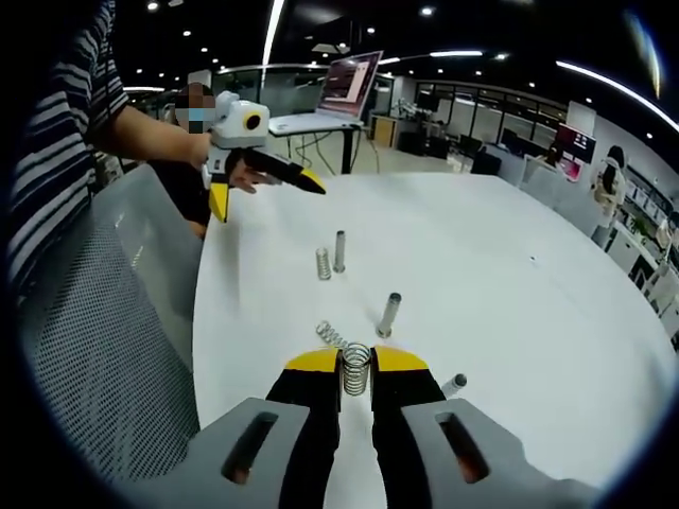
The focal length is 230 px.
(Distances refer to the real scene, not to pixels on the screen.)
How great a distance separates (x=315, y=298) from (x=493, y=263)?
311 mm

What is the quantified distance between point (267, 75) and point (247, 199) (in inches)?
209.73

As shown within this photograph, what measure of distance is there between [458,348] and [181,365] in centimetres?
31.1

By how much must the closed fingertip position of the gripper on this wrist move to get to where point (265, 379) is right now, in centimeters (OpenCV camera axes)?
(-7.9, 5.6, 4.6)

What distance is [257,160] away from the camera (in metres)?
0.284

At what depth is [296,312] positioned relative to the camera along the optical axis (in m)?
0.241

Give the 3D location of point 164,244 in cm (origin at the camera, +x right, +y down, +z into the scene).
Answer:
(-25.6, -0.9, 23.8)

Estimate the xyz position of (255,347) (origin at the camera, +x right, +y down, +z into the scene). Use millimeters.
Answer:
(-93, 97, 197)

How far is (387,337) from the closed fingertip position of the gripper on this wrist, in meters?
0.108

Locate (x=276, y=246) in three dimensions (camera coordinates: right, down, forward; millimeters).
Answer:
(-110, -7, 335)

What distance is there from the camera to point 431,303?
0.262 meters

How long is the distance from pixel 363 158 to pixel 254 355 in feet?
12.447

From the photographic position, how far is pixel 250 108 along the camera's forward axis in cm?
23.1

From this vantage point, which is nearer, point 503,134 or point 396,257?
point 396,257

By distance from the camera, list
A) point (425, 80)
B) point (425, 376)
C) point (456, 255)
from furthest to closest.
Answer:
1. point (425, 80)
2. point (456, 255)
3. point (425, 376)

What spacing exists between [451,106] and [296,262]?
5.750 metres

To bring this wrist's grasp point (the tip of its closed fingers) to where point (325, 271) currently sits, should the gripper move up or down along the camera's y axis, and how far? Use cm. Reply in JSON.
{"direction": "up", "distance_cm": 3.5}

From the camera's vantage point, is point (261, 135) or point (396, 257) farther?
point (396, 257)

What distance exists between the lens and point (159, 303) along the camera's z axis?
19.0 centimetres

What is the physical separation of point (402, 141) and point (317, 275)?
4879 millimetres

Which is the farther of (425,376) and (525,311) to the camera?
(525,311)

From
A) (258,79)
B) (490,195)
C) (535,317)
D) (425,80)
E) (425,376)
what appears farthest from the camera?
(425,80)

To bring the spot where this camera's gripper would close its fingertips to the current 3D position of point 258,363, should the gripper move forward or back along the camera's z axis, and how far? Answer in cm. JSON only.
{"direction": "forward", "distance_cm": 5.8}

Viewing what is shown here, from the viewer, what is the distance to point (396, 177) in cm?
67.1

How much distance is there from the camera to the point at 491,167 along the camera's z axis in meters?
3.458

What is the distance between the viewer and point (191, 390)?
166 mm

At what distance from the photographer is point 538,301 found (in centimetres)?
26.4
